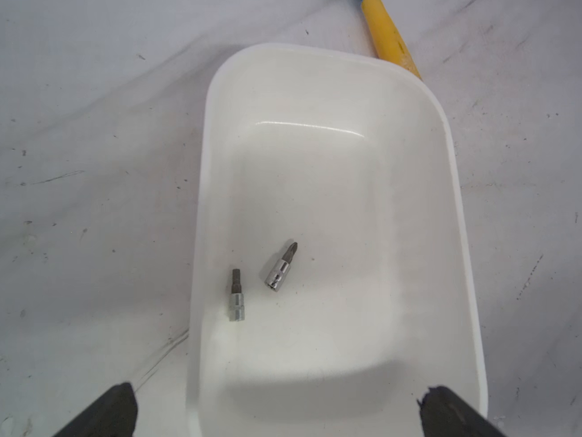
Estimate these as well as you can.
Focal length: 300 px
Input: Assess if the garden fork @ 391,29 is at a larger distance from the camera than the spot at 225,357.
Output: yes
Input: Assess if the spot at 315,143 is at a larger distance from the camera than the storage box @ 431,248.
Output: yes
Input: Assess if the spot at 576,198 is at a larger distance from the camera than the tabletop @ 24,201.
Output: yes
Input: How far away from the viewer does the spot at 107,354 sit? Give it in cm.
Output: 18.9
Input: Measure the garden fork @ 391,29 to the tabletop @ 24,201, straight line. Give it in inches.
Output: 12.8
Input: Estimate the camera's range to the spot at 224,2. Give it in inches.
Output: 11.1
